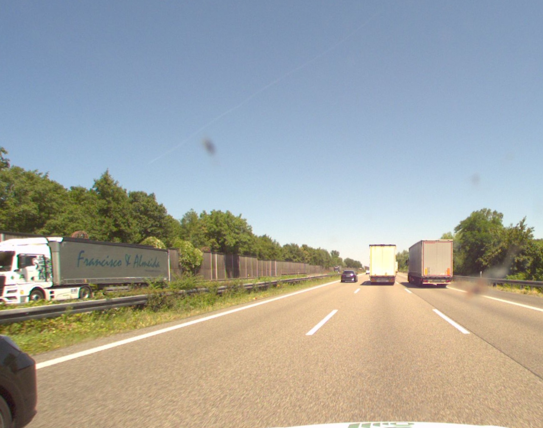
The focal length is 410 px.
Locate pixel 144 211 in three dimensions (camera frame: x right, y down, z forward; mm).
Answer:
(-15701, -55, 60330)

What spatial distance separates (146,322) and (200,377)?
7572 mm

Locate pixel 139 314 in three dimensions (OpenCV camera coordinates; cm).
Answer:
(-400, 322, 1424)

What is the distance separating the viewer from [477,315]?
38.7ft

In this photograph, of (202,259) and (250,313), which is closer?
(250,313)

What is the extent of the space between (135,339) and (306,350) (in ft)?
15.0

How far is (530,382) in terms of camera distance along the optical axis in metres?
4.56

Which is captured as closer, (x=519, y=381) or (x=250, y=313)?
(x=519, y=381)

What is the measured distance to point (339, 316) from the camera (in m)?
13.0

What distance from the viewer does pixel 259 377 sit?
5824mm

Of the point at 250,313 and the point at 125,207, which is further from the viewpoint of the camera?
the point at 125,207

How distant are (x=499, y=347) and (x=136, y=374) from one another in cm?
621

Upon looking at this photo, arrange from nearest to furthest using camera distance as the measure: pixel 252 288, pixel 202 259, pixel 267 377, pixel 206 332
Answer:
pixel 267 377, pixel 206 332, pixel 252 288, pixel 202 259

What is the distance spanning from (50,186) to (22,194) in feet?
10.4

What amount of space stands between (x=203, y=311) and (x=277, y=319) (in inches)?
178

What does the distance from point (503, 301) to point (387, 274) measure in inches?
813

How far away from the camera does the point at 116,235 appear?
57.2 m

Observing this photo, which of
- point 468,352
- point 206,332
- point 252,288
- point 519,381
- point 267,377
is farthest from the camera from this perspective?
point 252,288

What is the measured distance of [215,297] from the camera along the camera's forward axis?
738 inches

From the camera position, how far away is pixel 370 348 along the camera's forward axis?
751 cm

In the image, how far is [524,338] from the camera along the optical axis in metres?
7.43

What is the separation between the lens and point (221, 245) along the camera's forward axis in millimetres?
80126

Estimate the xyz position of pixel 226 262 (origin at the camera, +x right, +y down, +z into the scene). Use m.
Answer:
(-7.70, 9.11, 80.77)
